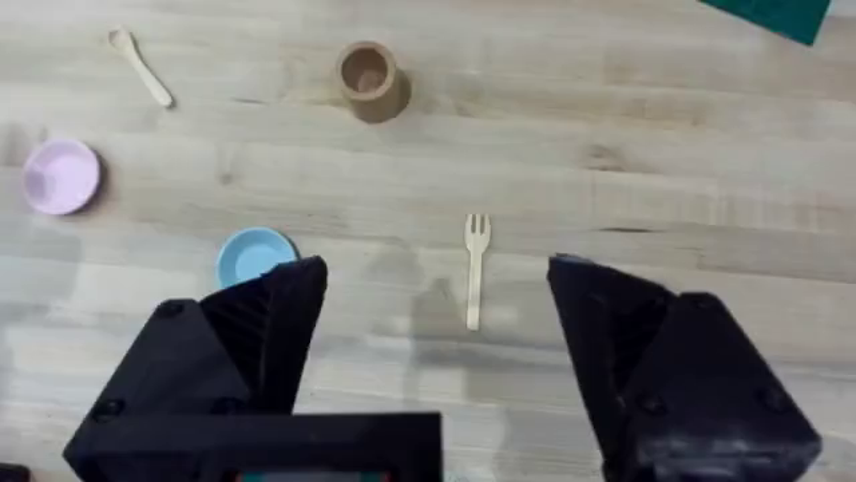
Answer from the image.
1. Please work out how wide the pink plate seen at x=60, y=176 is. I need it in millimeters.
83mm.
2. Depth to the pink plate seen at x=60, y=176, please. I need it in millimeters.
501mm.
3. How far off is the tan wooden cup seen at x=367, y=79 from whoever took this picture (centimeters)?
48.6cm.
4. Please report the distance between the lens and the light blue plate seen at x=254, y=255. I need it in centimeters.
48.5cm.
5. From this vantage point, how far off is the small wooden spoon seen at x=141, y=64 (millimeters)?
519mm.
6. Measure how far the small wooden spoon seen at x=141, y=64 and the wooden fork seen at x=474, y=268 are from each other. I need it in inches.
16.2in.
